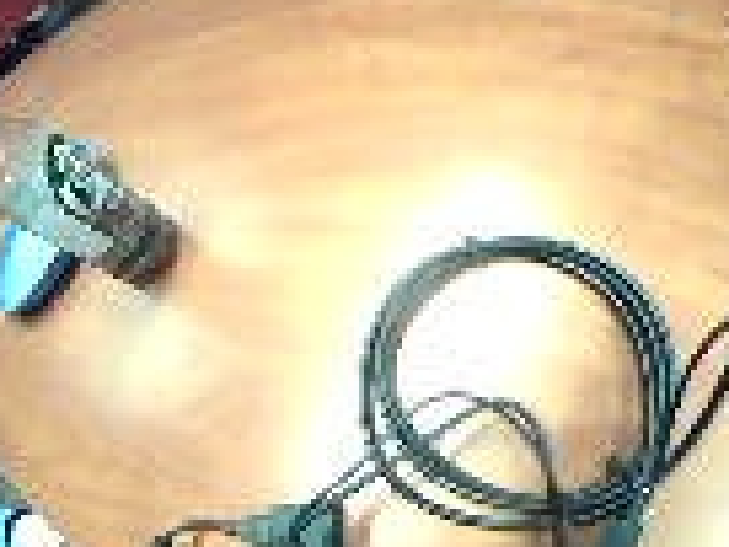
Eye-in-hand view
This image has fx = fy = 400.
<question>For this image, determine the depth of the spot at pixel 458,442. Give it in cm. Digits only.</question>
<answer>19.9</answer>
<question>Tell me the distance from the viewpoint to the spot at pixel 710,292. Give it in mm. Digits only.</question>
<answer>173</answer>
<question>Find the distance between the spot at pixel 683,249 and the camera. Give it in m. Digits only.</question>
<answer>0.189</answer>
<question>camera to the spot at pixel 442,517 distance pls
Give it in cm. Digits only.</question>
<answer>17.4</answer>
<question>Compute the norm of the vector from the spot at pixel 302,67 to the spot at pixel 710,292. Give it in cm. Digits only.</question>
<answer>38.3</answer>
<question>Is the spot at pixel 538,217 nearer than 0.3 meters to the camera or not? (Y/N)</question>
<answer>Y.</answer>
